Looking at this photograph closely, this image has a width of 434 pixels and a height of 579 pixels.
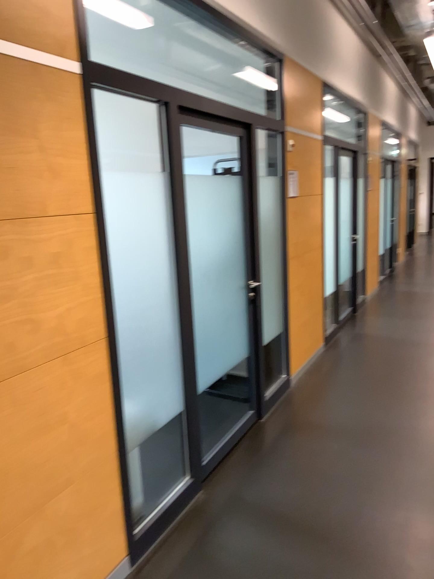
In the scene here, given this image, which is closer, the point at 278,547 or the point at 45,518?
the point at 45,518

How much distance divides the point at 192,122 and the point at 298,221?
1.90 m

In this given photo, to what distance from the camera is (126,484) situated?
83.7 inches

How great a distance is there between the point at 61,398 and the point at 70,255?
1.73ft

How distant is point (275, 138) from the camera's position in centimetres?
383

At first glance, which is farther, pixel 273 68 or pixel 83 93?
pixel 273 68

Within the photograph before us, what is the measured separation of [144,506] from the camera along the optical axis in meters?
2.56

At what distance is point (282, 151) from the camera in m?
3.86

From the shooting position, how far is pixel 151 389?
2.34m

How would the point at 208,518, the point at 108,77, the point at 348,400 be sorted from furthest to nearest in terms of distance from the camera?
1. the point at 348,400
2. the point at 208,518
3. the point at 108,77

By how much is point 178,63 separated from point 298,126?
125cm

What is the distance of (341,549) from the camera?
86.3 inches

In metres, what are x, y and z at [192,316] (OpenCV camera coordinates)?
(-0.13, 0.19, 2.70)

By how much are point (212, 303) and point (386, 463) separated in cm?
141

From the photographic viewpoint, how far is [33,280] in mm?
1628

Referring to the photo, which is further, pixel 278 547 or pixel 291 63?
pixel 291 63

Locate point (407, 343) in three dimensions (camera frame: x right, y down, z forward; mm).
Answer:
(1971, 626, 4953)

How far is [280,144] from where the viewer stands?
385cm

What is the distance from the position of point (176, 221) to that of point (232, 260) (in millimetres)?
756

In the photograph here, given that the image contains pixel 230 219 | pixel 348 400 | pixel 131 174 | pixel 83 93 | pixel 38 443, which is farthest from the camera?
pixel 348 400

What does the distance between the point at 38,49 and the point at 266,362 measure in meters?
2.81

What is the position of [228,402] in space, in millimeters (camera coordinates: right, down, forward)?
(95, 920, 3695)

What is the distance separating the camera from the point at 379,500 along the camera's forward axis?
2.53 metres
